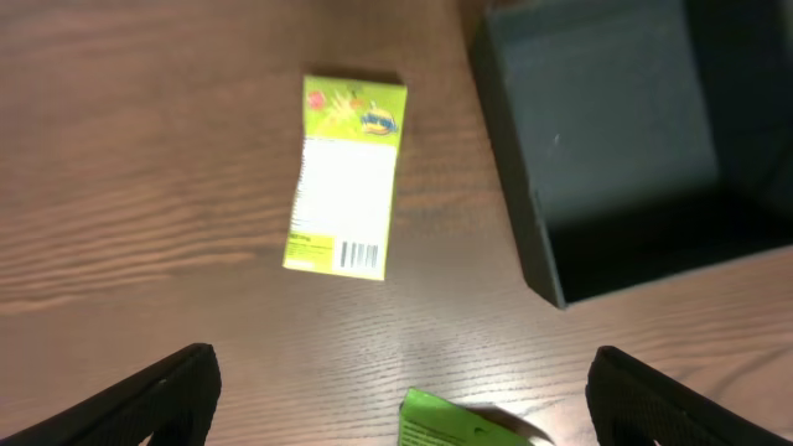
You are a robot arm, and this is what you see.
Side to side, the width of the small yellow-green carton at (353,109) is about 0.071 m.
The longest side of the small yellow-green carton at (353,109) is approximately 0.149 m.
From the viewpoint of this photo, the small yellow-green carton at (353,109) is 0.305 m away.
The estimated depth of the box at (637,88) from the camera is 0.329 m.
